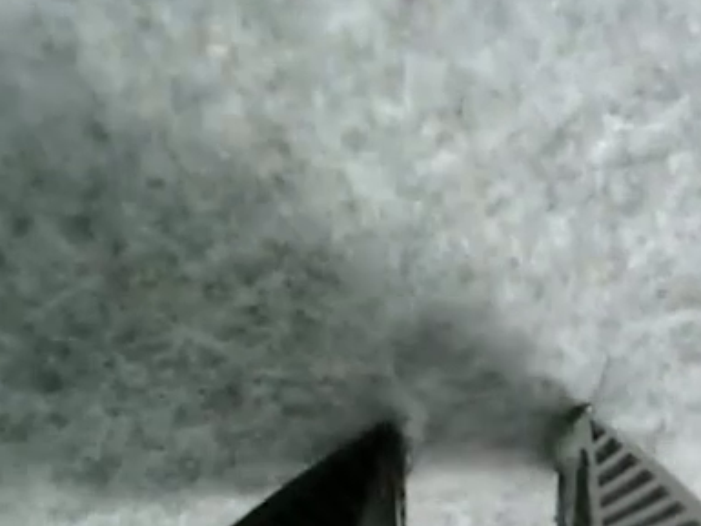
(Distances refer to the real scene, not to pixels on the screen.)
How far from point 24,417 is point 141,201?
31mm

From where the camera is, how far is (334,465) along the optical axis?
10.0 centimetres

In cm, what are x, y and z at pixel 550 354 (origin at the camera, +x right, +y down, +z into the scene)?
(2.2, 1.0, 8.7)

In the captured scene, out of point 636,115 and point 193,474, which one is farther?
point 193,474

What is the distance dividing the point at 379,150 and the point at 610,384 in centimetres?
4.0

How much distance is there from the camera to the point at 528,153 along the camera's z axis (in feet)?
0.237

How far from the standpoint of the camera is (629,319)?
0.278 ft

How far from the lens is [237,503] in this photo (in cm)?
10.0

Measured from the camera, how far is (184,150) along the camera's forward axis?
0.071 m

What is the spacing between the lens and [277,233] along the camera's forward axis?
77mm

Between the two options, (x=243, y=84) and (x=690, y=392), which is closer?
(x=243, y=84)

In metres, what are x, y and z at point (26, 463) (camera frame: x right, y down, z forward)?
(-0.036, 0.022, 0.094)

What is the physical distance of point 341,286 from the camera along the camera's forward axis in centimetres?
8.1

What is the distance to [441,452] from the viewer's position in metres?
0.096

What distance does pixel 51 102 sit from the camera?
0.226 ft

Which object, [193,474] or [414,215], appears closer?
[414,215]

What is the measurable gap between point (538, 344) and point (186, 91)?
4.4 cm

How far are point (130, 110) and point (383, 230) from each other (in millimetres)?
24

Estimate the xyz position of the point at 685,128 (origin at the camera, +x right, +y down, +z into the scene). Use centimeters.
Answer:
(2.9, -1.2, 7.1)
